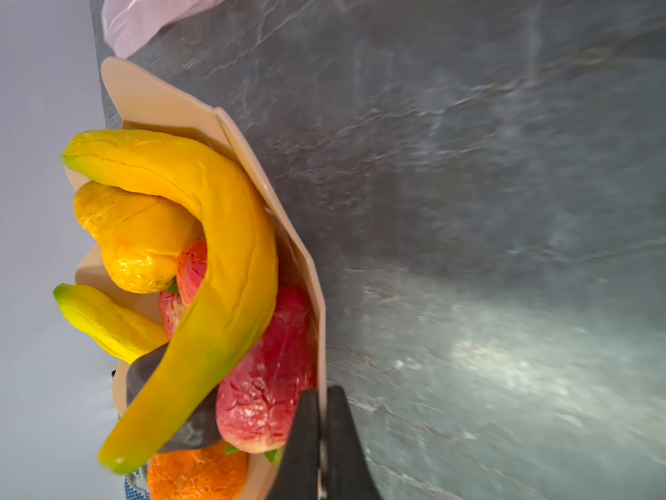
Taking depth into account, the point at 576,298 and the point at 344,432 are 9.8 centimetres apart.
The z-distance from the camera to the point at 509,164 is 11.2 centimetres.
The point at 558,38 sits 9.9 centimetres from the camera.
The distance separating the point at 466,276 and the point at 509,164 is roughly 4.5 centimetres.
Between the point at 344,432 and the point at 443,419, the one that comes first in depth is the point at 344,432.
